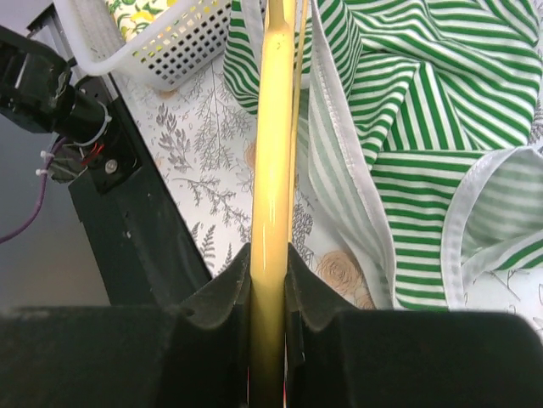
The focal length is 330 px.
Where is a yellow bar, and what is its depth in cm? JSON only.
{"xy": [272, 166], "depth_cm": 10.4}
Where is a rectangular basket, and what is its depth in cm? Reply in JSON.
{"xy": [185, 37], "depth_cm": 35.0}
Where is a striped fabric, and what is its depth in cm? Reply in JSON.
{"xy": [419, 98], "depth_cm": 24.1}
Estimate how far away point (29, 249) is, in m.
0.452
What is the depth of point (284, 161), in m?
0.106
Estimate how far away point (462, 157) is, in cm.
20.3
